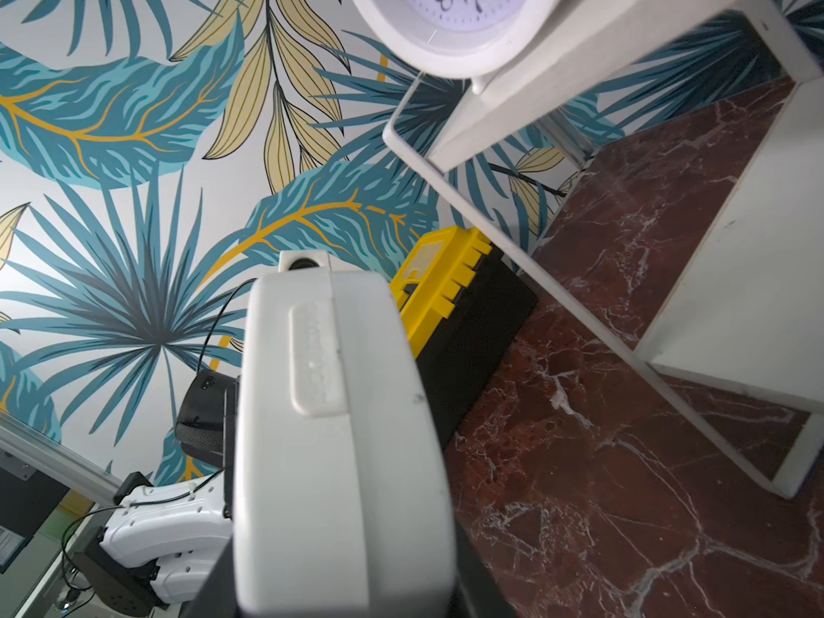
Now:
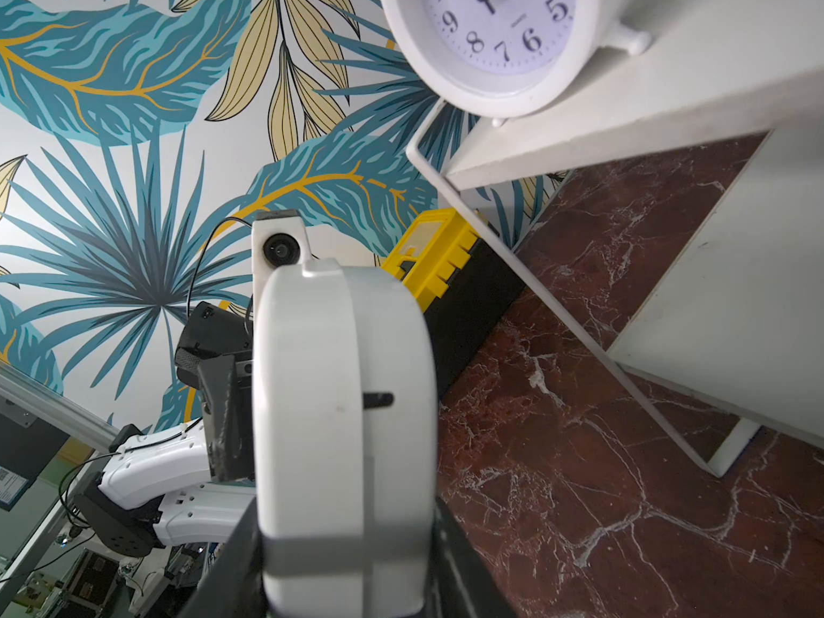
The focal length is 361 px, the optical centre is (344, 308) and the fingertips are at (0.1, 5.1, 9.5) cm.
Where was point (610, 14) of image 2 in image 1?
out of view
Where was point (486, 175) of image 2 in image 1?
[470, 144]
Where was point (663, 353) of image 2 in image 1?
[697, 349]
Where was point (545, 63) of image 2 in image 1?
[522, 2]
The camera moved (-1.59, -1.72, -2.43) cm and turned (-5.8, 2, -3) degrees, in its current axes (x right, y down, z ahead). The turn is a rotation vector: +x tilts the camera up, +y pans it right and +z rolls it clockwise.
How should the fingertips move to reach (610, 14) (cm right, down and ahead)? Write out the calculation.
Match in image 1: out of view, so can't triangulate
Estimated depth ≈ 10.8 cm
Right of the camera ≈ 8.0 cm
Down from the camera ≈ -8.2 cm
From the fingertips = (right, down, depth) - fingertips = (8.0, -8.2, 10.8) - (0.1, 5.1, 9.5) = (7.9, -13.3, 1.3) cm
Between the fingers? no
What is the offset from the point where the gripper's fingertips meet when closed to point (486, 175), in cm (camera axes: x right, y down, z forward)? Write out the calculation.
Match in image 1: (470, 144)
Lens distortion: small
Without the rotation = (470, 144) rotated by (5.8, -2, 3) degrees = (472, 107)
Shift in y = 107 - 175 = -68 px
Pixels from centre = 107 - 308 = -201 px
Depth = (focal length × move down - pixels from centre × move ahead) / shift = (361 × (-1.72) - (-201) × (-2.43)) / (-68) = (-620.92 - 488.43) / (-68) = -1109.35 / (-68) = 16.3 cm
Right of the camera ≈ 6.4 cm
Down from the camera ≈ -5.6 cm
From the fingertips = (right, down, depth) - fingertips = (6.4, -5.6, 16.3) - (0.1, 5.1, 9.5) = (6.3, -10.7, 6.8) cm
Between the fingers? no
